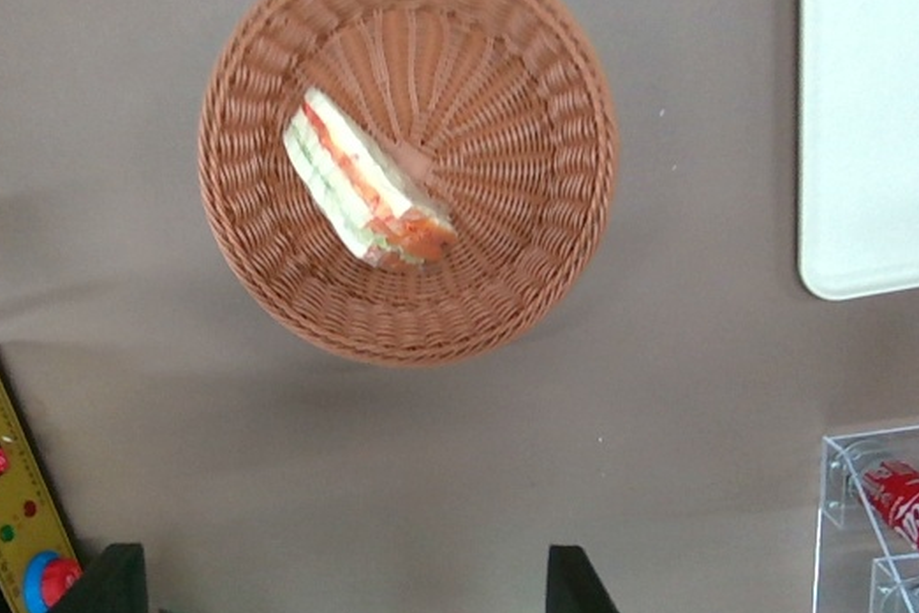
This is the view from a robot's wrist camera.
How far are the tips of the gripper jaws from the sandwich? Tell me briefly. Close to 303 mm.
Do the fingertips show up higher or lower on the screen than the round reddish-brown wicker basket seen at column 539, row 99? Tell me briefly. The fingertips are lower in the shot.
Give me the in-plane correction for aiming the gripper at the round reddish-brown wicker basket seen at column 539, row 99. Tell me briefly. The offset is 115 mm right and 168 mm up.
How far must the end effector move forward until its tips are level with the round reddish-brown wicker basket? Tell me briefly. Approx. 369 mm.
